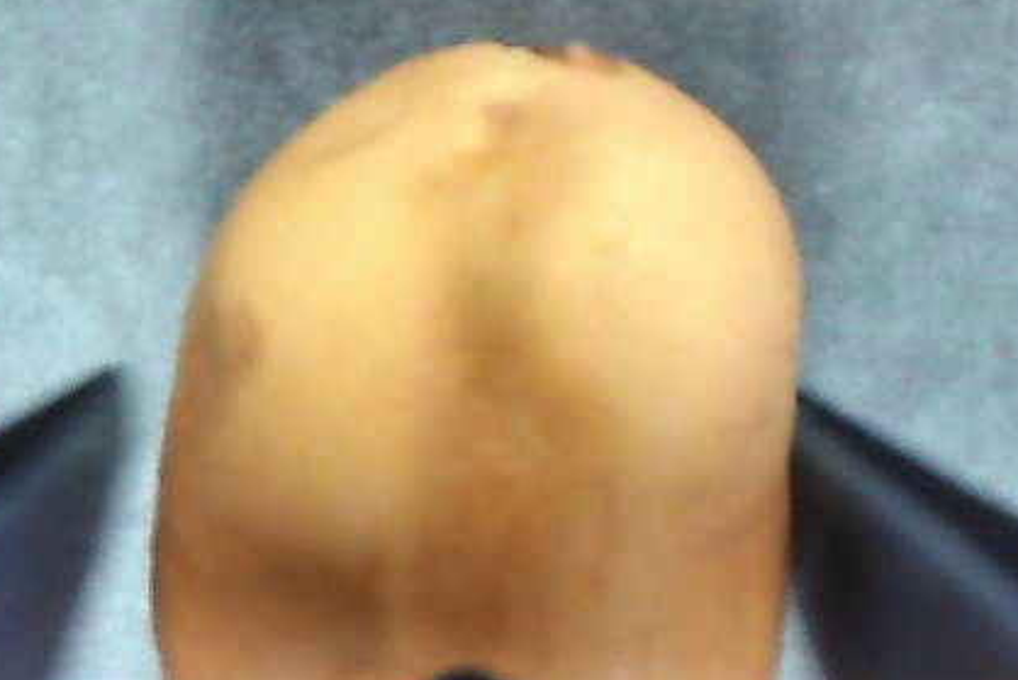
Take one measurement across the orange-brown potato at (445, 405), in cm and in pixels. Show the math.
Real size ≈ 5.7 cm
Opposite edges: (171, 405), (795, 405)
Size in the image = 795 − 171 = 624 px
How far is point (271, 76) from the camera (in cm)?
14.6
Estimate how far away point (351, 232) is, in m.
0.09
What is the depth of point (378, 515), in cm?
8.5
